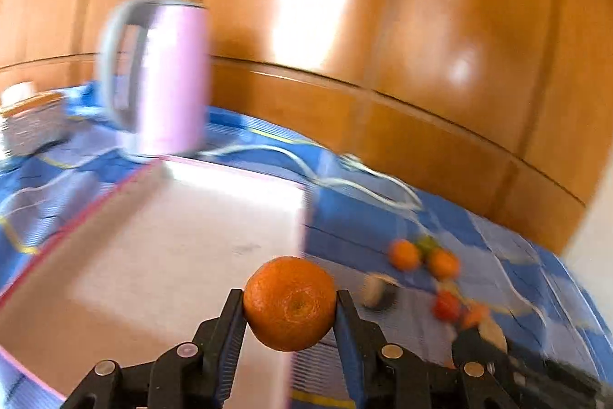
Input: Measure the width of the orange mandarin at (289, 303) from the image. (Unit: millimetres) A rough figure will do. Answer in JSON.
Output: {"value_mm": 36}
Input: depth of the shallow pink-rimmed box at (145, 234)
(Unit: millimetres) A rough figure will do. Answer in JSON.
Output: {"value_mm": 241}
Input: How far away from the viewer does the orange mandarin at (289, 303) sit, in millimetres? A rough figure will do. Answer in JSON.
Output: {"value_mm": 101}
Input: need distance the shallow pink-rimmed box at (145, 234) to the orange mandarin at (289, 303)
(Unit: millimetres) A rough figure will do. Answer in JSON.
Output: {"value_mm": 196}
